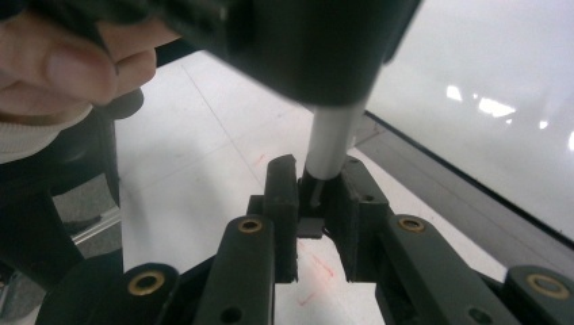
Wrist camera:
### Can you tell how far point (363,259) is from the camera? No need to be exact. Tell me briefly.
Roughly 3 inches from the viewpoint.

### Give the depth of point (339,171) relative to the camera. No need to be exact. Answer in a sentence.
It's 3 inches away.

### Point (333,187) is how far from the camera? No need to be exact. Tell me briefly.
Depth: 4 inches.

